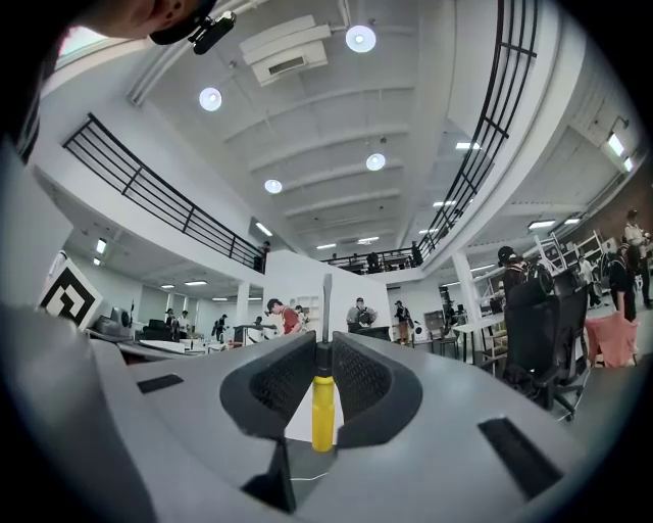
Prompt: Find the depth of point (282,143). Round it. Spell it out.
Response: four hundred seventeen centimetres

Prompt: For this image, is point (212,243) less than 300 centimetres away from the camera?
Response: no

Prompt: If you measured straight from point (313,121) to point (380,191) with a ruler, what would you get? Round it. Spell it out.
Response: three hundred ninety-six centimetres

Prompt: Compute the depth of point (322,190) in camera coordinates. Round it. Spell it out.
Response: six hundred nineteen centimetres

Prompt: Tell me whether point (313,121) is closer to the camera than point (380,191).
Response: yes

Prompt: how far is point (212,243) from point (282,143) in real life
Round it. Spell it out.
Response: three hundred seventy-five centimetres

